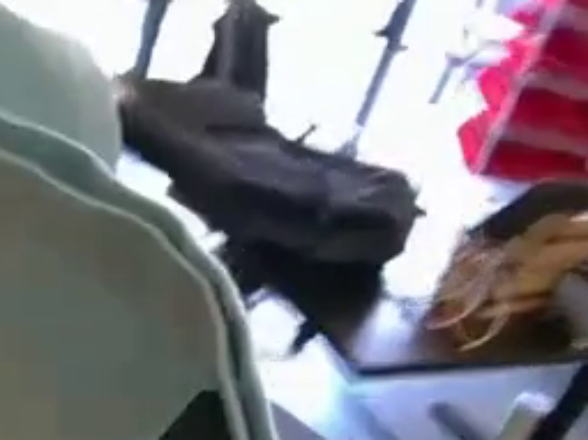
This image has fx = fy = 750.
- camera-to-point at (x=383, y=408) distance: 2.64 m.
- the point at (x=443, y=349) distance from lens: 1.23 m.
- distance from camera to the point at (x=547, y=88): 2.47 m.
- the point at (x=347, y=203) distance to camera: 1.24 m.
